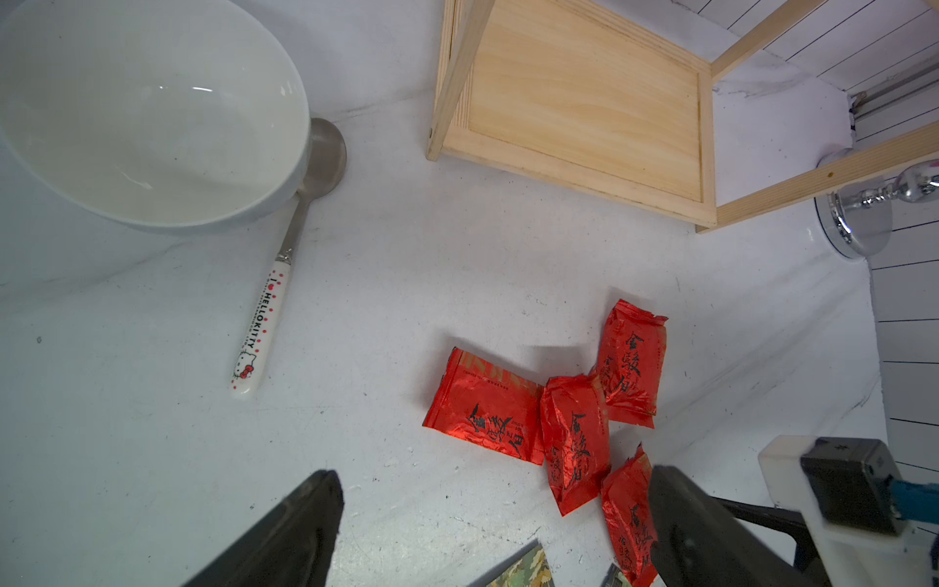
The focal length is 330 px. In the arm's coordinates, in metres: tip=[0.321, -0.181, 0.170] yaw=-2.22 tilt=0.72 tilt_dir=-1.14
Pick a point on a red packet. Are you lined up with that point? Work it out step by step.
Red packet: at (484, 408)
Where the gripper would land, going straight down: (402, 401)
Error right in the image ≈ 0.053 m
Error up in the image ≈ -0.004 m
Image right, in the arm's axes = (cos(yaw), sin(yaw)) = (cos(-2.22), sin(-2.22)) = (-0.605, -0.797)
Image up, in the arm's axes = (-sin(yaw), cos(yaw)) = (0.797, -0.605)
Move = error right × image right + error up × image up = 0.053 × (-0.605, -0.797) + (-0.004) × (0.797, -0.605) = (-0.035, -0.040) m
Goal = tip + move = (0.321, -0.181) + (-0.035, -0.040) = (0.286, -0.221) m
Distance to move = √((-0.035)² + (-0.040)²) = 0.053 m
Lined up (within 0.02 m)? 0.053 ≥ 0.02, so no
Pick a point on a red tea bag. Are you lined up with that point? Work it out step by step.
Red tea bag: at (631, 357)
Where the gripper would land, going straight down: (402, 401)
Error right in the image ≈ 0.182 m
Error up in the image ≈ 0.028 m
Image right, in the arm's axes = (cos(yaw), sin(yaw)) = (cos(-2.22), sin(-2.22)) = (-0.605, -0.797)
Image up, in the arm's axes = (-sin(yaw), cos(yaw)) = (0.797, -0.605)
Move = error right × image right + error up × image up = 0.182 × (-0.605, -0.797) + 0.028 × (0.797, -0.605) = (-0.088, -0.162) m
Goal = tip + move = (0.321, -0.181) + (-0.088, -0.162) = (0.233, -0.343) m
Distance to move = √((-0.088)² + (-0.162)²) = 0.184 m
Lined up (within 0.02 m)? 0.184 ≥ 0.02, so no
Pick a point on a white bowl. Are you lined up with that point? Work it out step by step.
White bowl: at (154, 111)
Where the gripper would land, going straight down: (402, 401)
Error right in the image ≈ -0.152 m
Error up in the image ≈ 0.165 m
Image right, in the arm's axes = (cos(yaw), sin(yaw)) = (cos(-2.22), sin(-2.22)) = (-0.605, -0.797)
Image up, in the arm's axes = (-sin(yaw), cos(yaw)) = (0.797, -0.605)
Move = error right × image right + error up × image up = -0.152 × (-0.605, -0.797) + 0.165 × (0.797, -0.605) = (0.223, 0.021) m
Goal = tip + move = (0.321, -0.181) + (0.223, 0.021) = (0.544, -0.160) m
Distance to move = √(0.223² + 0.021²) = 0.224 m
Lined up (within 0.02 m)? 0.224 ≥ 0.02, so no
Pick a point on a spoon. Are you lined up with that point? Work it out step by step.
Spoon: at (327, 145)
Where the gripper would land, going straight down: (402, 401)
Error right in the image ≈ -0.058 m
Error up in the image ≈ 0.163 m
Image right, in the arm's axes = (cos(yaw), sin(yaw)) = (cos(-2.22), sin(-2.22)) = (-0.605, -0.797)
Image up, in the arm's axes = (-sin(yaw), cos(yaw)) = (0.797, -0.605)
Move = error right × image right + error up × image up = -0.058 × (-0.605, -0.797) + 0.163 × (0.797, -0.605) = (0.165, -0.052) m
Goal = tip + move = (0.321, -0.181) + (0.165, -0.052) = (0.486, -0.233) m
Distance to move = √(0.165² + (-0.052)²) = 0.173 m
Lined up (within 0.02 m)? 0.173 ≥ 0.02, so no
